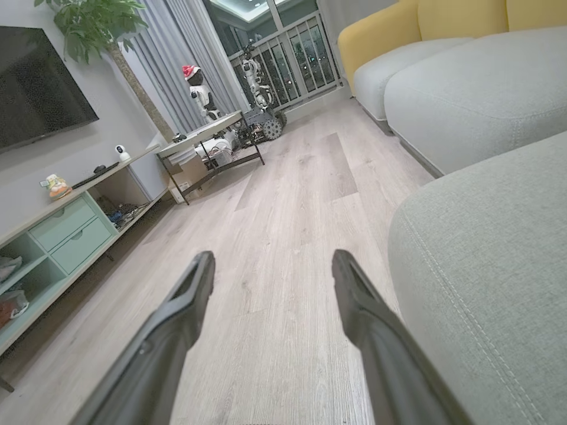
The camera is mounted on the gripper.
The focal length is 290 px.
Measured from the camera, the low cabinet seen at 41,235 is 5ft away.
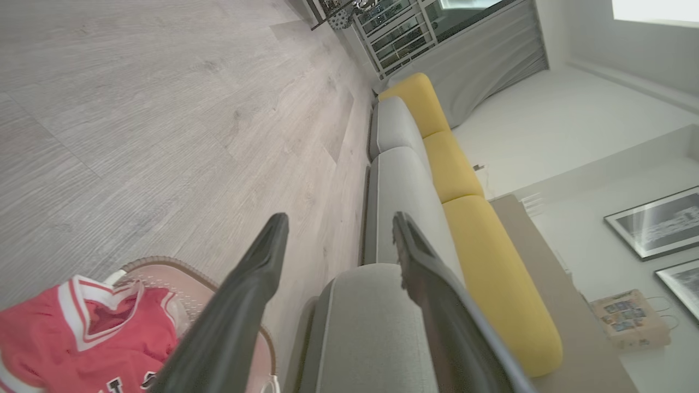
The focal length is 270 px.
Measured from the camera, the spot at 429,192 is 5ft away.
